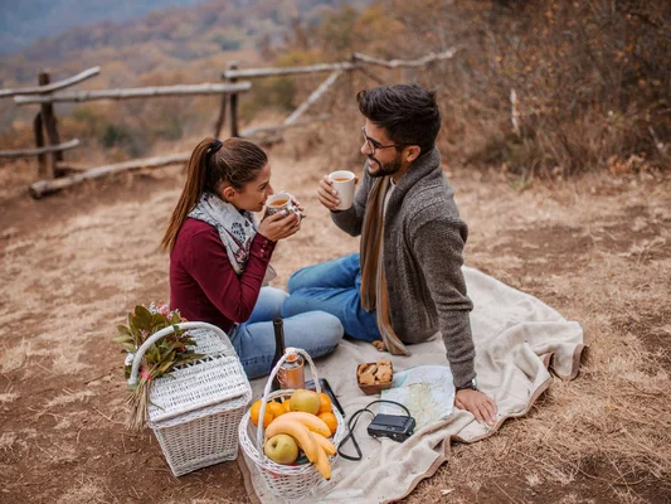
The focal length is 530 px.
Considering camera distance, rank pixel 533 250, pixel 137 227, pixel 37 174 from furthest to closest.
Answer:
pixel 37 174
pixel 137 227
pixel 533 250

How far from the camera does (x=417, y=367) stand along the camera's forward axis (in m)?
2.84

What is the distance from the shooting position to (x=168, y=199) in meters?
6.32

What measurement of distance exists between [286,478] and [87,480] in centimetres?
103

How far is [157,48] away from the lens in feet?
143

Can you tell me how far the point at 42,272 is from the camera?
15.4 feet

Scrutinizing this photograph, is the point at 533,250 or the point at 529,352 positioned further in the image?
the point at 533,250

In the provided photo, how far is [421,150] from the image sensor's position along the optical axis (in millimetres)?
2529

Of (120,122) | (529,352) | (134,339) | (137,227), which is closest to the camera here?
(134,339)

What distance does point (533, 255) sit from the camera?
415 centimetres

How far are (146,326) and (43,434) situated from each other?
1.02 m

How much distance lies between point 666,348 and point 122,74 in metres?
36.4

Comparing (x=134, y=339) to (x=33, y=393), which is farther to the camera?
(x=33, y=393)

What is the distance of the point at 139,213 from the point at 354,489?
4.65m

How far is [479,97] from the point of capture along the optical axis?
6.66 m

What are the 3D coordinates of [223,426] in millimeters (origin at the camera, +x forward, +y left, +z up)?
(2253, 480, -747)

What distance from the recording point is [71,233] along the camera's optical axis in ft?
18.1

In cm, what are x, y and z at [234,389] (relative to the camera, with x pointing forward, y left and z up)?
(215, 41, -56)

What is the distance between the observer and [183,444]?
2227 mm

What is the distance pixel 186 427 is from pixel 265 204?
104 centimetres

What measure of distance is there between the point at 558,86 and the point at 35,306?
17.8ft

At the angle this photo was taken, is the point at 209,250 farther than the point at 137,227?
No

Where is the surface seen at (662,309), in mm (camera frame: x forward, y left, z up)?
(3151, -1931, -338)
